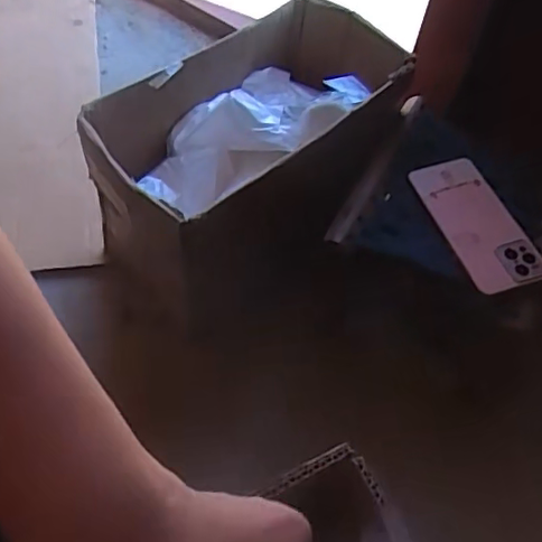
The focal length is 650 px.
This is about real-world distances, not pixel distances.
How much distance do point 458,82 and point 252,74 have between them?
0.824 ft

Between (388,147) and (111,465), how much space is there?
0.587 m

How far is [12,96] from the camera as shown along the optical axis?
99.6cm

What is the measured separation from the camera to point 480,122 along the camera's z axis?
2.607 feet

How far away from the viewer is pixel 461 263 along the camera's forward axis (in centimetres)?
65.7

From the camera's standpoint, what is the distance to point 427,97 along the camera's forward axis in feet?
2.600

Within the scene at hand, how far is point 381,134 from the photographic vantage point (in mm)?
758

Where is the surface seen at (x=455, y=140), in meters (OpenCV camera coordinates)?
(0.223, -0.161, 0.799)

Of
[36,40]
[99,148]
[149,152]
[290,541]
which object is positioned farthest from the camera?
[36,40]

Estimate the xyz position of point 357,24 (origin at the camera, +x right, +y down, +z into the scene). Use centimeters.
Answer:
(10.3, -29.3, 75.5)

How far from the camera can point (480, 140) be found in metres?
0.801

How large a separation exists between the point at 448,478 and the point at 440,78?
47.4 centimetres

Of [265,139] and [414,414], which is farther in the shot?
[414,414]

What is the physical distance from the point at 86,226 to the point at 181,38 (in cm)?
43.1

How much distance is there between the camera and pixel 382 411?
0.799 meters

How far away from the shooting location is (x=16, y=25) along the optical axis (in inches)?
41.93

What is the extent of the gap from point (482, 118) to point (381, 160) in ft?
0.503

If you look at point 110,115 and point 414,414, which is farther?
point 414,414

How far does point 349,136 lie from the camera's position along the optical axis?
762 millimetres

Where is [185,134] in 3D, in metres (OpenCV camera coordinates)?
(-0.098, -0.156, 0.726)

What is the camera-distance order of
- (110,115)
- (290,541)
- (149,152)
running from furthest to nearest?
(149,152)
(110,115)
(290,541)

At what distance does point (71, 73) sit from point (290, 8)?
0.445 meters

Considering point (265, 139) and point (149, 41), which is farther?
point (149, 41)
